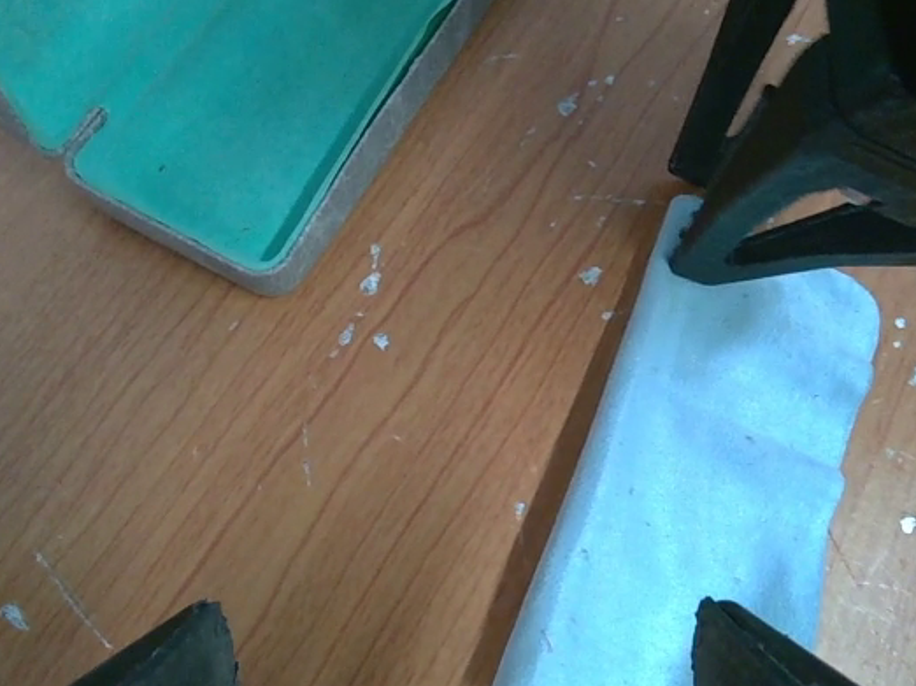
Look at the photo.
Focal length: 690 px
**Question:** What's the lateral misalignment of the pale blue cloth seen at <722, 499> relative to the jaws?
A. left 6.5 cm
B. right 6.5 cm
**Answer:** B

**Question:** What's the depth of the pale blue cloth seen at <722, 499> in this frame?
A. 73.9 cm
B. 17.0 cm
C. 27.8 cm
D. 45.3 cm
**Answer:** B

